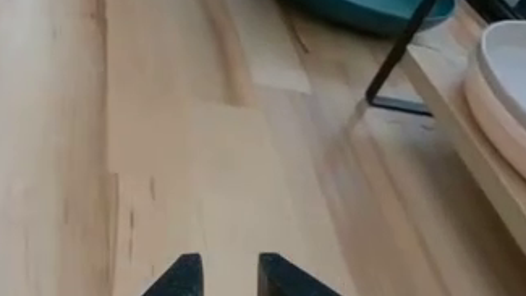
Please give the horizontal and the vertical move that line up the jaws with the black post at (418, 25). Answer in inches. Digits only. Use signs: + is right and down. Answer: 5.1, -1.3
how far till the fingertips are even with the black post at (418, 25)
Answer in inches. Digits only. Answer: 9.2
